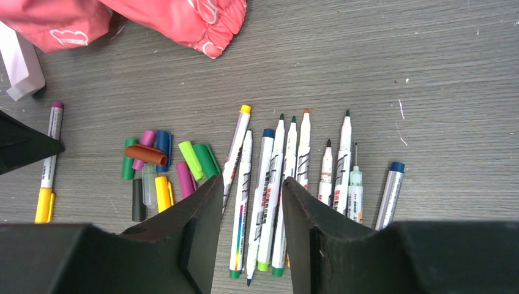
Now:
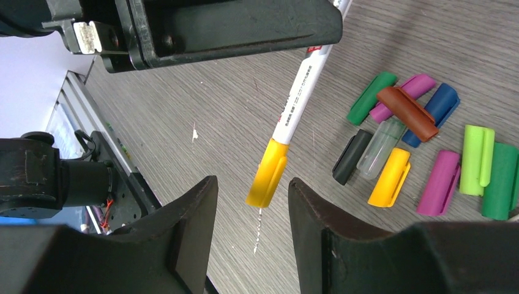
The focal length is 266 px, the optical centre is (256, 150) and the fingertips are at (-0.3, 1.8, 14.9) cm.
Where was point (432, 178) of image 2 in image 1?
[180, 182]
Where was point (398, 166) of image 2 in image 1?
[163, 187]
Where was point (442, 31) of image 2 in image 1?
[146, 103]
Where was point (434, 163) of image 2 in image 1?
[177, 173]
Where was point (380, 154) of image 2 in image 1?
[151, 187]
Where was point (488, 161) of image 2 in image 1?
[194, 156]
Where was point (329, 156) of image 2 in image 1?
[127, 209]
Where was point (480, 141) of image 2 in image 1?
[186, 149]
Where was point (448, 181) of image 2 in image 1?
[189, 178]
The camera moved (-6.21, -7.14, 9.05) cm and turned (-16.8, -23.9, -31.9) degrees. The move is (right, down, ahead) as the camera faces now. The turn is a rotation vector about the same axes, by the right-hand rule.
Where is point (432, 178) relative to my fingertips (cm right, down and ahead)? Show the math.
Match in image 1: (180, 182)
Lens distortion: small
With the camera's turn undone = (180, 182) rotated by (16.8, 23.9, 31.9) degrees = (304, 92)
Shift in x = 304 - 432 = -128 px
Pixels from centre = 304 - 256 = 48 px
Depth = (focal length * move right - pixels from centre * move ahead) / shift = (266 * (-6.21) - 48 * 9.05) / (-128) = (-1651.86 - 434.4) / (-128) = -2086.26 / (-128) = 16.3 cm
Right of the camera ~ 11.0 cm
Down from the camera ~ 1.7 cm
From the fingertips = (right, down, depth) - fingertips = (11.0, 1.7, 16.3) - (-0.3, 1.8, 14.9) = (11.3, -0.1, 1.4) cm
Would closing now pinch that exact spot? no
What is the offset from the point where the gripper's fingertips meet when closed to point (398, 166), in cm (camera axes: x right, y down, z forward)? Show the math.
Match in image 1: (163, 187)
Lens distortion: small
With the camera's turn undone = (163, 187) rotated by (16.8, 23.9, 31.9) degrees = (288, 88)
Shift in x = 288 - 398 = -110 px
Pixels from centre = 288 - 256 = 32 px
Depth = (focal length * move right - pixels from centre * move ahead) / shift = (266 * (-6.21) - 32 * 9.05) / (-110) = (-1651.86 - 289.6) / (-110) = -1941.46 / (-110) = 17.6 cm
Right of the camera = (x - centre x) * depth / focal length = (398 - 256) * 17.6 / 266 = 9.4 cm
Down from the camera = (y - centre y) * depth / focal length = (166 - 150) * 17.6 / 266 = 1.1 cm
From the fingertips = (right, down, depth) - fingertips = (9.4, 1.1, 17.6) - (-0.3, 1.8, 14.9) = (9.7, -0.7, 2.7) cm
Would closing now pinch that exact spot? no
